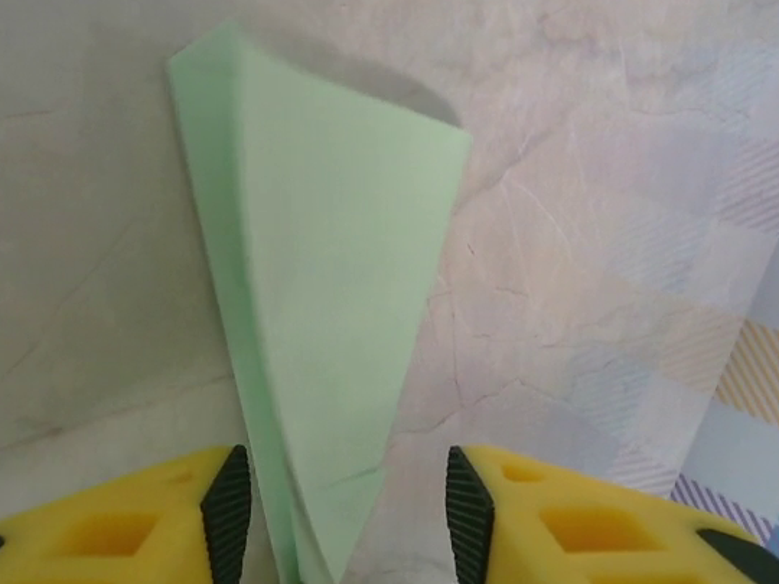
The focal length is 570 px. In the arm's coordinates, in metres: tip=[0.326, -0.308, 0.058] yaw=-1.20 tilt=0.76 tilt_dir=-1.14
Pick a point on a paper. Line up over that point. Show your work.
Paper: at (326, 185)
Going straight down, the gripper lands at: (216, 374)
Error right in the image ~ 0.030 m
Error up in the image ~ 0.036 m
Image right, in the arm's axes = (cos(yaw), sin(yaw)) = (cos(-1.20), sin(-1.20)) = (0.362, -0.932)
Image up, in the arm's axes = (-sin(yaw), cos(yaw)) = (0.932, 0.362)
Move = error right * image right + error up * image up = 0.030 * (0.362, -0.932) + 0.036 * (0.932, 0.362) = (0.044, -0.015) m
Goal = tip + move = (0.326, -0.308) + (0.044, -0.015) = (0.370, -0.323) m
Distance to move = sqrt(0.044**2 + (-0.015)**2) = 0.046 m
Lined up before the move (within 0.02 m)? 0.046 >= 0.02, so no
